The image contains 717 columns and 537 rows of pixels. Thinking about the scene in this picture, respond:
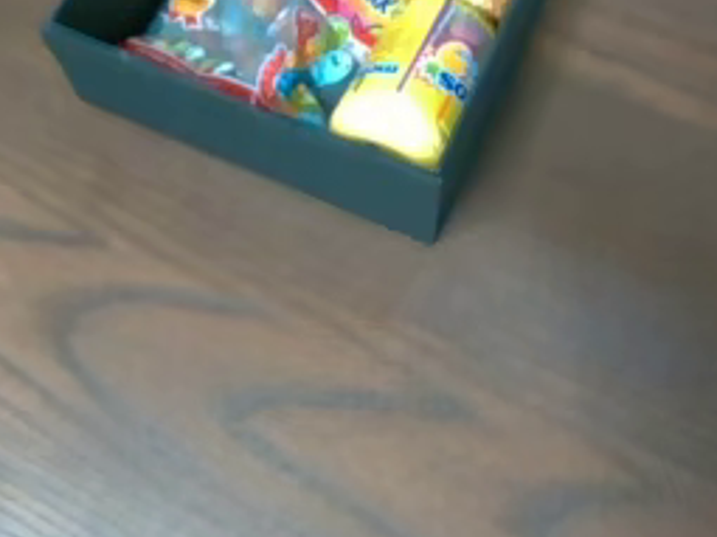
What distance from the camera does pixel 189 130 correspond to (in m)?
0.448

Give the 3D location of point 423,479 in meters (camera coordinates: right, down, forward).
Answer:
(0.027, 0.092, 0.413)

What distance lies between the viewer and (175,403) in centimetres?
42.5

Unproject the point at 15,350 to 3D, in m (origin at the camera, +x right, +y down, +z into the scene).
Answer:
(-0.166, 0.039, 0.434)

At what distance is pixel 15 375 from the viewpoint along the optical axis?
43.0 centimetres

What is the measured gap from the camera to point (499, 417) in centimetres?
42.2

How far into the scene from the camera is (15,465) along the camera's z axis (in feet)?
1.368

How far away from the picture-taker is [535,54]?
0.484m

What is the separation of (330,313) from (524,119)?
0.467 feet

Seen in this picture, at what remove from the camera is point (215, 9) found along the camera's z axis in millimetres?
463

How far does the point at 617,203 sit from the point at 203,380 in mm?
217

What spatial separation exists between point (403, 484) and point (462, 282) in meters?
0.098

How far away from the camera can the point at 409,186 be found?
399 mm

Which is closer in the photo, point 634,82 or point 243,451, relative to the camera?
point 243,451

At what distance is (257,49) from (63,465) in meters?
0.219

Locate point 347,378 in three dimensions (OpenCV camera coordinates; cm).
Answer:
(-0.6, 5.0, 42.8)

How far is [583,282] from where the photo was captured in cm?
44.2

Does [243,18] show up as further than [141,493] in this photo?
Yes

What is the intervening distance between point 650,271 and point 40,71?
333 mm

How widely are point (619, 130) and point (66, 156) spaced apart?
28.6cm

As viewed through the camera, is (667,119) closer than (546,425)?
No
